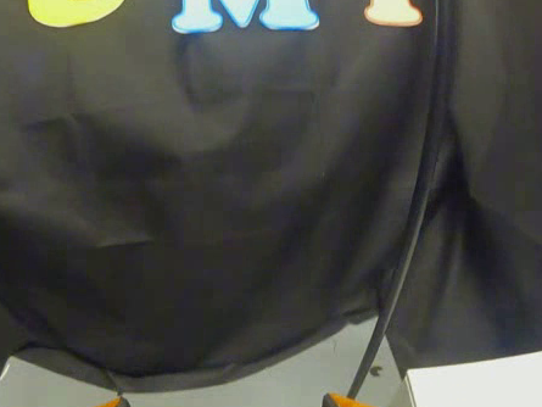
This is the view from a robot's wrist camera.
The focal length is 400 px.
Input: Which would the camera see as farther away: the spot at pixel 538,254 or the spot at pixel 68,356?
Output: The spot at pixel 68,356, I'd say.
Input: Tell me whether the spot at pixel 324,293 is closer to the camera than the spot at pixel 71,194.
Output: no
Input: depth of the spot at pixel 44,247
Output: Roughly 848 millimeters from the viewpoint.
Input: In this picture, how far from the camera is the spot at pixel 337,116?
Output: Estimated at 904 millimeters.
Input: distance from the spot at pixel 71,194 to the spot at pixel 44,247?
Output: I get 177 millimeters.
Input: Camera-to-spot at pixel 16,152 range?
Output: Approximately 787 millimeters.
